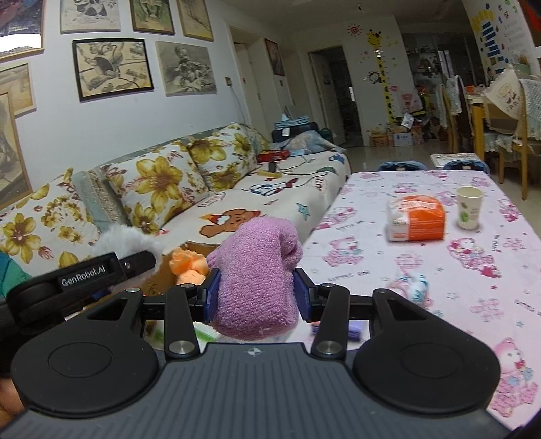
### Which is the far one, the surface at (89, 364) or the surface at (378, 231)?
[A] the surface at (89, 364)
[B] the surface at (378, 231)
B

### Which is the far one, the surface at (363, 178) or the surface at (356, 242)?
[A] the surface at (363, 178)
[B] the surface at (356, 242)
A

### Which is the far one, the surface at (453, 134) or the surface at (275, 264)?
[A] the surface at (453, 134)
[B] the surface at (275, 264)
A

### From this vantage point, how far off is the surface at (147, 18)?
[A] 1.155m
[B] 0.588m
A

